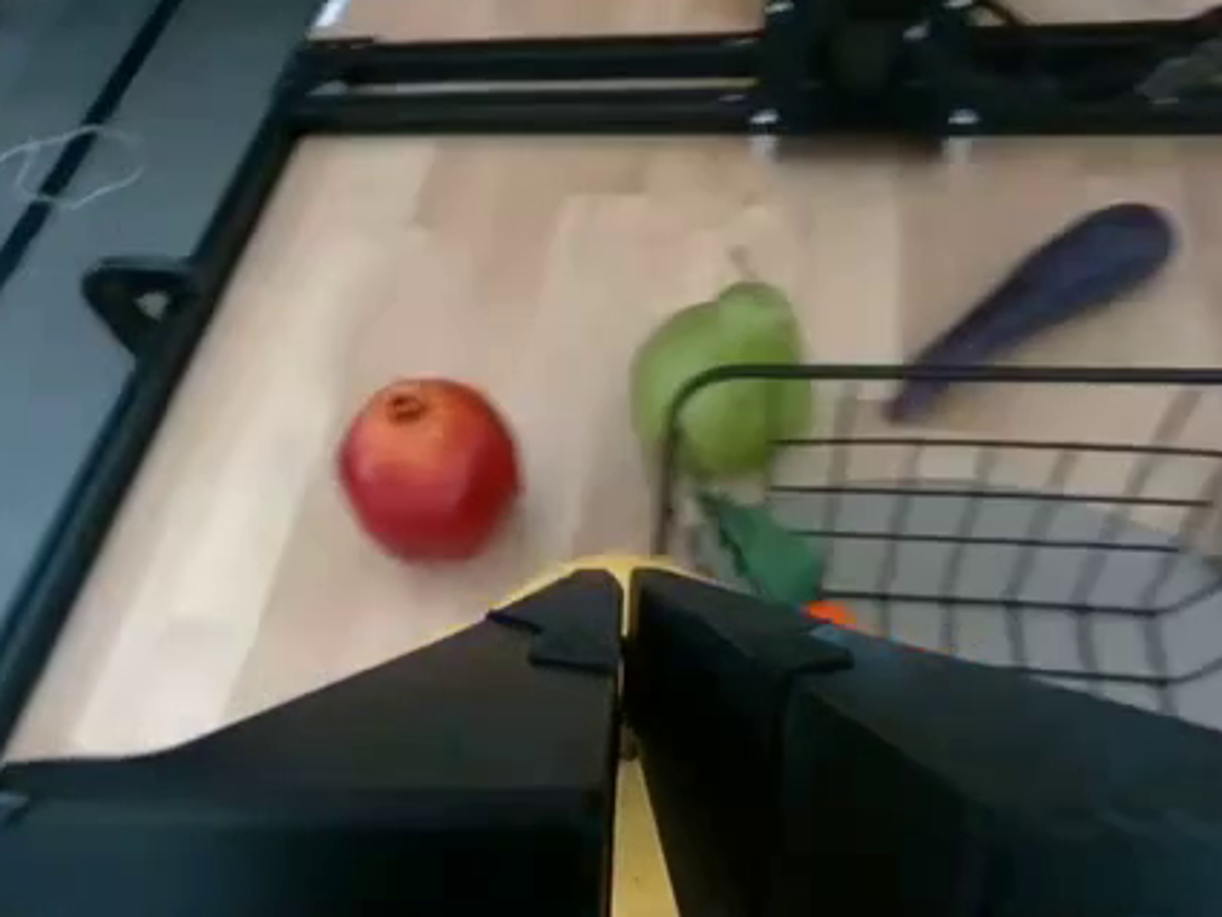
[request] If the apple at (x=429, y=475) were pushed straight away from the green pear, which way would it move from the camera's view, right or left?
[reply] left
[request] To pass between the green pear and the apple without going around either, which side of the apple should the fingers skim past, left or right?
[reply] right
[request] Turn the image upside down: which of the green pear or the apple would now appear lower?
[reply] the green pear
[request] Measuring in pixels up from the bottom edge of the photo, is the apple at a lesser height than the green pear?
[reply] yes
